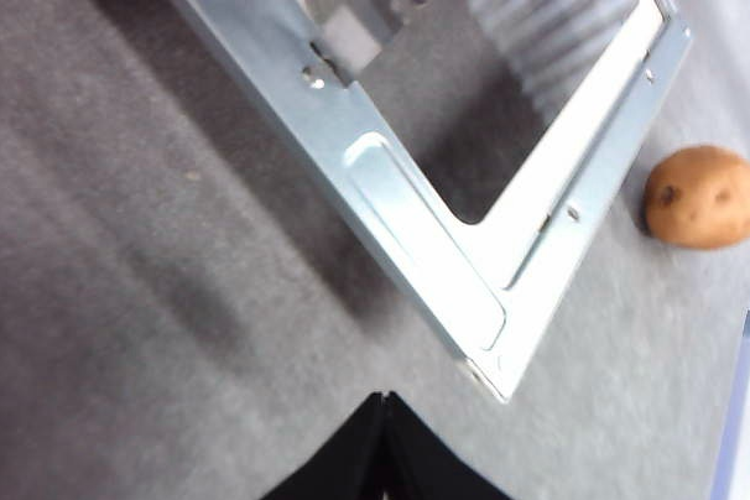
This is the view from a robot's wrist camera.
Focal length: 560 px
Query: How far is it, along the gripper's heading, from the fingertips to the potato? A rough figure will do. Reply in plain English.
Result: 22 centimeters forward.
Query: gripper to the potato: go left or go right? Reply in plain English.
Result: Right for the potato.
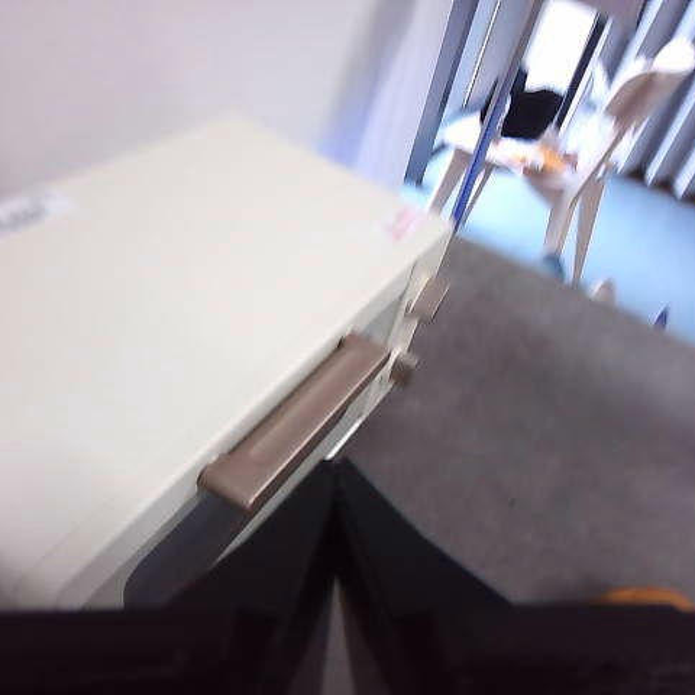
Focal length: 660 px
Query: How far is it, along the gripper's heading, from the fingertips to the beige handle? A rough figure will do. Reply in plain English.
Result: 17 centimeters forward.
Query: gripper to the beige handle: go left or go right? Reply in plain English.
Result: Left for the beige handle.
